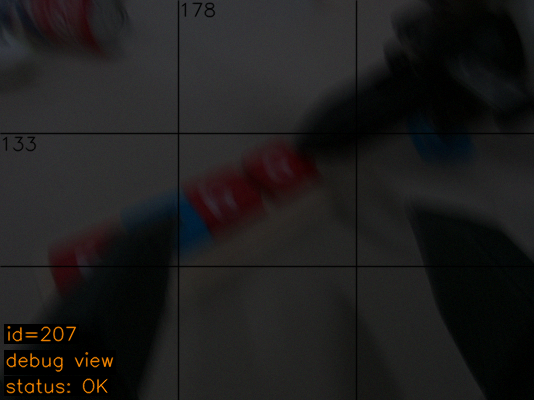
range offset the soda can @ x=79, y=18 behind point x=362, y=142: 124 millimetres
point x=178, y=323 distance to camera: 121 millimetres
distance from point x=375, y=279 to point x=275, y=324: 46 millimetres
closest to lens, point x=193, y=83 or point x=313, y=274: point x=313, y=274
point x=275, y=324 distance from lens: 121 millimetres
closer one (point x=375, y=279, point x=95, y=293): point x=95, y=293
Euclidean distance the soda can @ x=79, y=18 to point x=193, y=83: 132 millimetres
